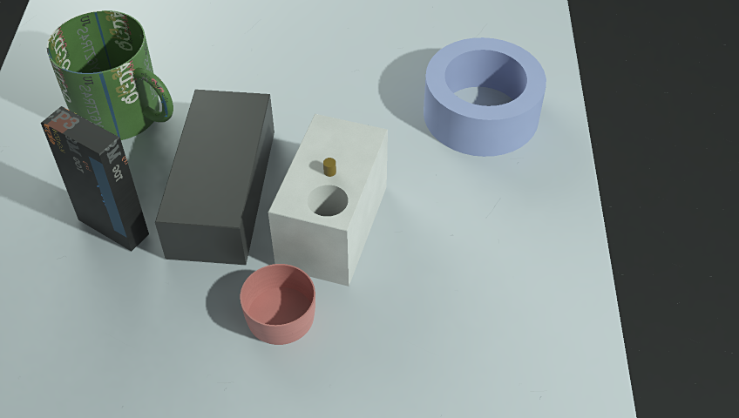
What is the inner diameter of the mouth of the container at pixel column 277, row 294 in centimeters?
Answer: 5.6 centimeters
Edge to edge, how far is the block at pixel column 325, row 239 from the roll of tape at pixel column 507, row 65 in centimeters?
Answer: 7.5 centimeters
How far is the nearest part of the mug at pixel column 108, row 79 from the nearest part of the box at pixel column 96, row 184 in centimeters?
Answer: 7.4 centimeters
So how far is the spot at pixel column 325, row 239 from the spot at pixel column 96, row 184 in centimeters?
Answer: 18.7 centimeters
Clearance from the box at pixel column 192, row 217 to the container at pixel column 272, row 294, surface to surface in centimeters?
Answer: 3.0 centimeters
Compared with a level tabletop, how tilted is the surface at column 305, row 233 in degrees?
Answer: 90 degrees
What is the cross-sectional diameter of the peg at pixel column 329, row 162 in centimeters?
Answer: 1.0 centimeters
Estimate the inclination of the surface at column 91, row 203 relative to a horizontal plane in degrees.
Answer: 90 degrees
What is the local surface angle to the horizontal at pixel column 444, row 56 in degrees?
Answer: 0 degrees
